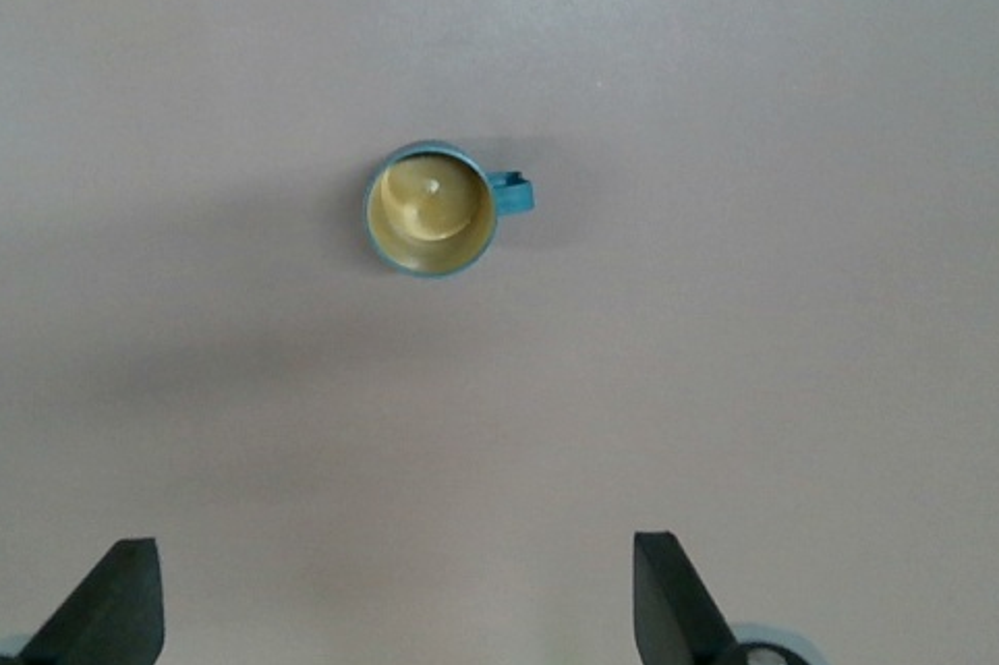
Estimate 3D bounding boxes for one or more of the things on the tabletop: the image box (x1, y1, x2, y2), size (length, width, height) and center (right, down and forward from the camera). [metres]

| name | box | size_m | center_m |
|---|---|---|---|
| blue mug | [365, 141, 535, 278] | [0.101, 0.089, 0.081] | [-0.044, -0.085, 0.540] |

